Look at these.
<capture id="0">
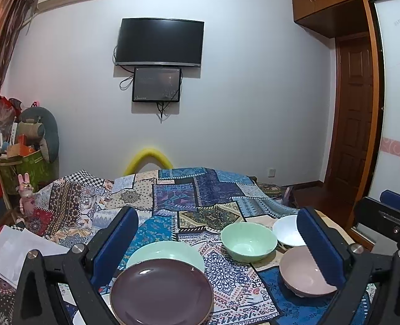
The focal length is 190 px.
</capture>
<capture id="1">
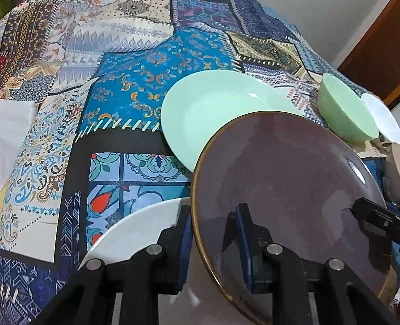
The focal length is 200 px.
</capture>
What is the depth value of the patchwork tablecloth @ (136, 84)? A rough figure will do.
That's 0.2 metres.
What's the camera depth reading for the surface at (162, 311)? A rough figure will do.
About 0.1 metres.
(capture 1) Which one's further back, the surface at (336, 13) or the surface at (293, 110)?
That's the surface at (336, 13).
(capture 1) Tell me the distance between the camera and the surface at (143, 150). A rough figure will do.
0.2 metres, roughly.
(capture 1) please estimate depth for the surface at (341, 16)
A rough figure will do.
1.2 metres, roughly.
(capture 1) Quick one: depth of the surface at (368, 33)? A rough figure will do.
That's 1.3 metres.
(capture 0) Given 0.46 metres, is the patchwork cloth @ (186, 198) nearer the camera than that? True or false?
false
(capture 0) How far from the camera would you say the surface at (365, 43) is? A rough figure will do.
Depth: 1.2 metres.
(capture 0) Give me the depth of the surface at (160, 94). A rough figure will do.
1.5 metres.
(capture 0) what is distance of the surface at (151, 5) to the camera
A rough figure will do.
Around 1.2 metres.
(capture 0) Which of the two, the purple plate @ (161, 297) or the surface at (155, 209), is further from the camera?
The surface at (155, 209) is more distant.
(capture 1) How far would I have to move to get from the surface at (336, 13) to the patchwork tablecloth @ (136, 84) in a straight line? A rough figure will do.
That's roughly 2.1 metres.
